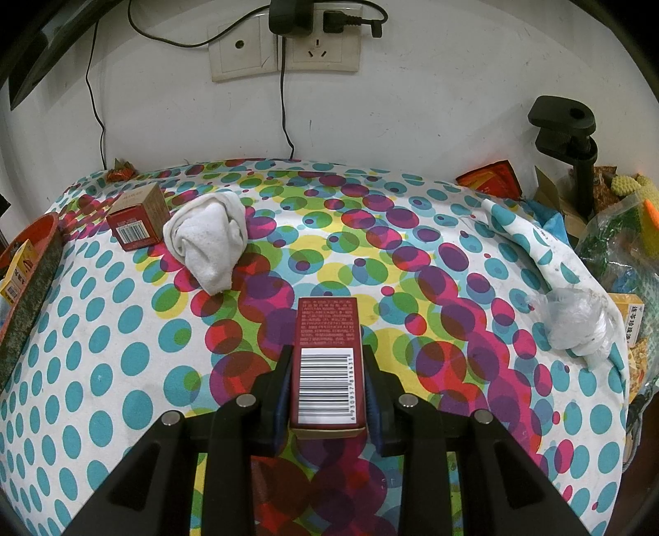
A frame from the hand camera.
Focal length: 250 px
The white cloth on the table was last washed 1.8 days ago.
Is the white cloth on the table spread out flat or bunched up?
Bunched up
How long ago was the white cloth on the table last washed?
1.8 days ago
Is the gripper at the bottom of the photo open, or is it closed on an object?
Closed on an object
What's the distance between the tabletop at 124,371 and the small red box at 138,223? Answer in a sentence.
My estimate is 12 cm.
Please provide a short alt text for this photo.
A black gripper holds a dark red box above a table covered with a colourful dotted cloth.
